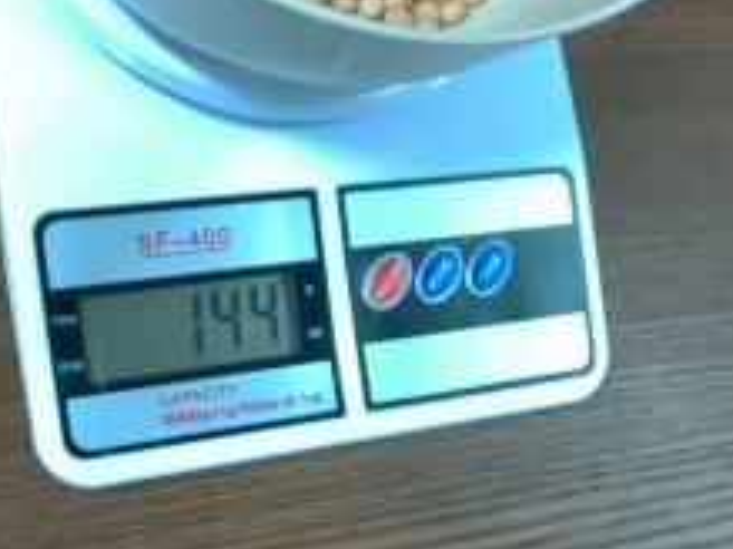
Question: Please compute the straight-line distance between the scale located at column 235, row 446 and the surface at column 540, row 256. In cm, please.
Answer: roughly 9.5 cm

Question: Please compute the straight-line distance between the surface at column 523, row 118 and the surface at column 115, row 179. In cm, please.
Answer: roughly 10.9 cm

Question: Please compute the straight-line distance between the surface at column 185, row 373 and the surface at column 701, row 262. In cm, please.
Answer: roughly 16.6 cm

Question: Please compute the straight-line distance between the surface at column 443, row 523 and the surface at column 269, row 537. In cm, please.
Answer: roughly 4.8 cm

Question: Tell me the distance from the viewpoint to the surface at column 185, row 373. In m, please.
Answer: roughly 0.250 m

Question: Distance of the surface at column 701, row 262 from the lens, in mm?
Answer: roughly 332 mm

